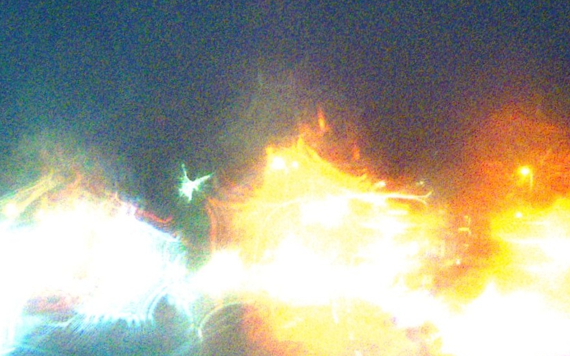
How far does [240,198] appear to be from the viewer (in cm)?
6417

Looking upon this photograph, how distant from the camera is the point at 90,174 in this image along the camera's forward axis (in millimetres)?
64115

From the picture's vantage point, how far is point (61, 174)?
194 feet

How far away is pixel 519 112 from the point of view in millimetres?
27870

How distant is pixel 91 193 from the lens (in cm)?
5915

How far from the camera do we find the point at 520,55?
2773 centimetres

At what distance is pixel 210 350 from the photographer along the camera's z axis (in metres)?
18.6

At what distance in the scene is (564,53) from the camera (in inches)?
1085

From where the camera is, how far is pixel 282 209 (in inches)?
2532
